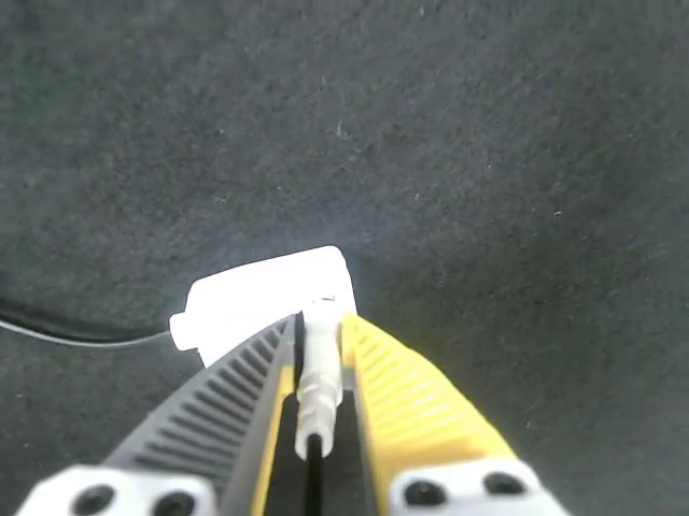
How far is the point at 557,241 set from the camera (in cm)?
16.4

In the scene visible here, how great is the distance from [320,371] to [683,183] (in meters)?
0.14

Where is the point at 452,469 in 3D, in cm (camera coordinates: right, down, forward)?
(1.8, 3.4, 7.6)

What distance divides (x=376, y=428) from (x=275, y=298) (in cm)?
6.2

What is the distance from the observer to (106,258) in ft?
0.49

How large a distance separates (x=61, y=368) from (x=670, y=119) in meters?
0.21

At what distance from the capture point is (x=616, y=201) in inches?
6.34

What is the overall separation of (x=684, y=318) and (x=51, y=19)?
22.7 cm

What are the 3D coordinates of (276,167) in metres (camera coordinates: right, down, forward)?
(-0.017, -0.025, 0.142)

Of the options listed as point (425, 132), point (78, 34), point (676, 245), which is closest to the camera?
point (78, 34)

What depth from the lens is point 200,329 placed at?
0.14 metres

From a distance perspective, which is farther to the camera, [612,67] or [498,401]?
[498,401]

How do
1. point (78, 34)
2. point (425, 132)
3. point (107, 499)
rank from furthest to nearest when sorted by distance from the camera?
point (425, 132) > point (78, 34) > point (107, 499)

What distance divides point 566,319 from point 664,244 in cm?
4.1

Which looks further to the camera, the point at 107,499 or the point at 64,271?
the point at 64,271

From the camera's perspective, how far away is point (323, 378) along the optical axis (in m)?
0.12

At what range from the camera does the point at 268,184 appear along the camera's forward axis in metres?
0.14

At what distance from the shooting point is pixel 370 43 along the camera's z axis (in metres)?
0.13

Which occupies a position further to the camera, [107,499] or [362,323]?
[362,323]

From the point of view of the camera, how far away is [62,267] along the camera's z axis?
0.15m

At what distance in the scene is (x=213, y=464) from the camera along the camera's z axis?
0.08 meters

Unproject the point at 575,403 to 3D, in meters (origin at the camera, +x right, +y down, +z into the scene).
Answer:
(0.096, 0.060, 0.194)

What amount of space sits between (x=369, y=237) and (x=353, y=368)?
50 millimetres
